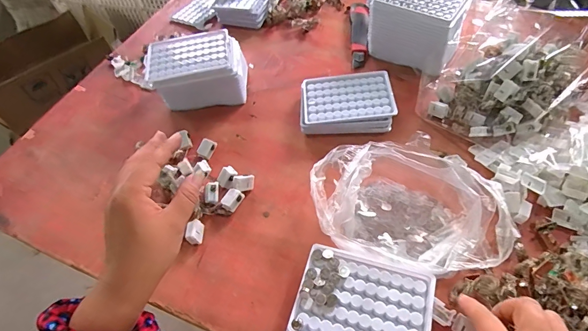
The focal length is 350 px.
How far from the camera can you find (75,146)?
21.54 inches

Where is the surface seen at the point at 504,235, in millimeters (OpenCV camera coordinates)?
(218, 72, 366)

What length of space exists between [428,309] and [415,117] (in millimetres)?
292

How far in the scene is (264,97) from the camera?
58.8 centimetres

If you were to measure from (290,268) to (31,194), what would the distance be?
1.251 feet

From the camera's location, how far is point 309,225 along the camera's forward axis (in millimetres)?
444

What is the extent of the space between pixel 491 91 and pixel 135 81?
569 mm

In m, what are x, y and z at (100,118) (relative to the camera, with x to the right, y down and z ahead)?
(-0.314, -0.077, 0.579)

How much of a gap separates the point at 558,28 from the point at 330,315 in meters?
0.49

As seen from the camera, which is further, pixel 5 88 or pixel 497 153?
pixel 5 88

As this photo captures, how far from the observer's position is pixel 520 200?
422mm

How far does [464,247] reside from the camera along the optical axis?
37.3 centimetres

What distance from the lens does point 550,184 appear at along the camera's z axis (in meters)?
0.44

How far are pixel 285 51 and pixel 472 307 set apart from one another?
0.51 meters

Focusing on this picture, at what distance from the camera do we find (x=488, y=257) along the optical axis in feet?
1.19

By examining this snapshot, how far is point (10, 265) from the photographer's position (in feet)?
3.27

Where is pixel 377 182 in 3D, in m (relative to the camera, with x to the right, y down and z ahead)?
(0.110, 0.022, 0.469)

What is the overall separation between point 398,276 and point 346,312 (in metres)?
0.07

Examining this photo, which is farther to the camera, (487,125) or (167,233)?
(487,125)

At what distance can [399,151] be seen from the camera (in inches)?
17.41

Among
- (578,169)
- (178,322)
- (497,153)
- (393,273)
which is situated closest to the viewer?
(393,273)

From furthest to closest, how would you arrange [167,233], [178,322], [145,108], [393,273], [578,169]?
[178,322] → [145,108] → [578,169] → [393,273] → [167,233]

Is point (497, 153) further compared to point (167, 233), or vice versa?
point (497, 153)
